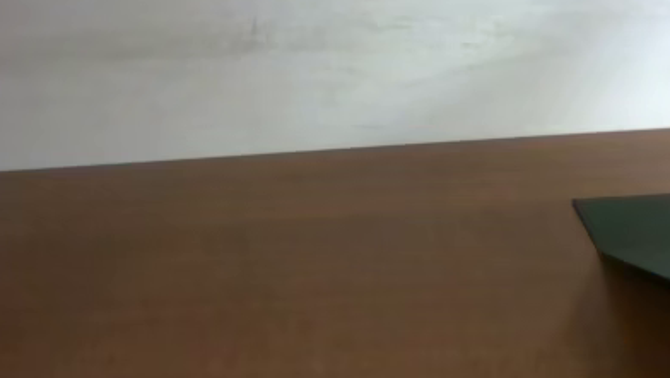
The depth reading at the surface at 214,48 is 59 cm.
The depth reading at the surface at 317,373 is 33 cm.
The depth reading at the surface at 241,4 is 57 cm.
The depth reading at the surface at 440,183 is 53 cm.
